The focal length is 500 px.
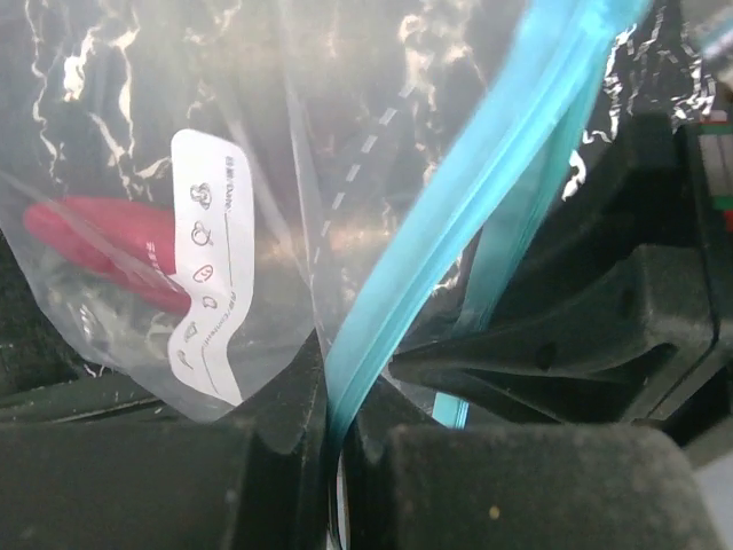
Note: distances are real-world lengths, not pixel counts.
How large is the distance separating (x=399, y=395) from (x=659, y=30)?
0.477 metres

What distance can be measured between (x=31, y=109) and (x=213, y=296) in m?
0.146

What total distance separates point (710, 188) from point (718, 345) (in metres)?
0.038

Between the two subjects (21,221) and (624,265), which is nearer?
(624,265)

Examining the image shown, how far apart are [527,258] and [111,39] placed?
0.262 m

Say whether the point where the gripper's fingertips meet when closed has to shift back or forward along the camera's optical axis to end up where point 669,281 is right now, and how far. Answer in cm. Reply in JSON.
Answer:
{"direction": "back", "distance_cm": 4.5}

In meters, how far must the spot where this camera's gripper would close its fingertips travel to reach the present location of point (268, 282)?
0.180

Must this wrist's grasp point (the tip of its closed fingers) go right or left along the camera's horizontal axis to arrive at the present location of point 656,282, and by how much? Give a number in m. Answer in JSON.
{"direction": "right", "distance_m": 0.069}

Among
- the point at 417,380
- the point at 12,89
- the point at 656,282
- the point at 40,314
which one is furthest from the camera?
the point at 40,314

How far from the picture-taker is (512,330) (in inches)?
5.95

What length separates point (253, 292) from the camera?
0.315 m

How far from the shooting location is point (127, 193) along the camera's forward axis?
0.967 feet

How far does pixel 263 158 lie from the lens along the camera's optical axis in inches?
12.75

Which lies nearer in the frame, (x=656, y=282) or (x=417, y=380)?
(x=656, y=282)

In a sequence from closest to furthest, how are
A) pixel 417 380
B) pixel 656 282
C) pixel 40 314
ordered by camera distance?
pixel 656 282 < pixel 417 380 < pixel 40 314

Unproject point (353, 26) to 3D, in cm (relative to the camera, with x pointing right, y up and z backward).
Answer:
(-0.9, 16.4, -32.8)

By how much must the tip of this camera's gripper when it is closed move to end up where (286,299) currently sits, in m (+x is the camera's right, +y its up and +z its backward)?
(-0.042, 0.003, -0.173)

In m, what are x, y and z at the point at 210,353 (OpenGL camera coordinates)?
(-0.099, -0.049, -0.307)

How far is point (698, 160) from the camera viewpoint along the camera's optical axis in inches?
4.64

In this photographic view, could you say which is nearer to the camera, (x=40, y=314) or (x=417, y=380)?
(x=417, y=380)

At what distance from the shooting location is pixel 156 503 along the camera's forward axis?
0.029m

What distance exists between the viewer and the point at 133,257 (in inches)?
11.52

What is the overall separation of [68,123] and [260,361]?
0.589 feet

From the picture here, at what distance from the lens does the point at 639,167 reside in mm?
120

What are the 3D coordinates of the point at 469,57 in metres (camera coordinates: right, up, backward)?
(0.075, 0.159, -0.367)

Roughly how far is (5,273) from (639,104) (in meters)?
0.503

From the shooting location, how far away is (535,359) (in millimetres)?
140
